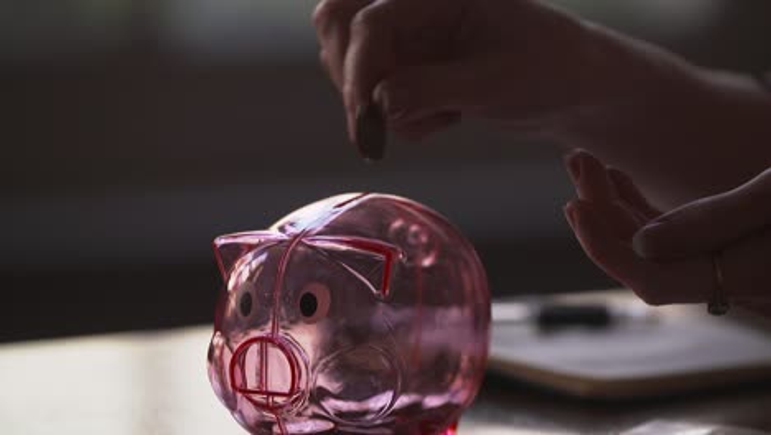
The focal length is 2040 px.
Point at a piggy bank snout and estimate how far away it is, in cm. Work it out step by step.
Position in the image: (271, 373)
Opposite edges: (236, 350), (305, 396)
Span in pixels = √((305 - 236)² + (396 - 350)²) = 83 px
Physical span ≈ 2.8 cm
Distance = focal length · physical span / span in pixels = 2040 · 2.8 / 83 = 68.8 cm
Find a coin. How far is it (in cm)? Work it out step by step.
Position in the image: (371, 132)
Opposite edges: (368, 104), (373, 160)
Span in pixels = √((373 - 368)² + (160 - 104)²) = 56 px
Physical span ≈ 2.2 cm
Distance = focal length · physical span / span in pixels = 2040 · 2.2 / 56 = 80.1 cm
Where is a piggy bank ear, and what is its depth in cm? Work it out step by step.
Position in the image: (363, 259)
Opposite edges: (313, 236), (391, 274)
Span in pixels = √((391 - 313)² + (274 - 236)²) = 87 px
Physical span ≈ 2.9 cm
Distance = focal length · physical span / span in pixels = 2040 · 2.9 / 87 = 68.0 cm
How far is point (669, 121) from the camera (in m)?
0.906
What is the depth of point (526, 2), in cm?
86.0
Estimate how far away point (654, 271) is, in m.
0.682
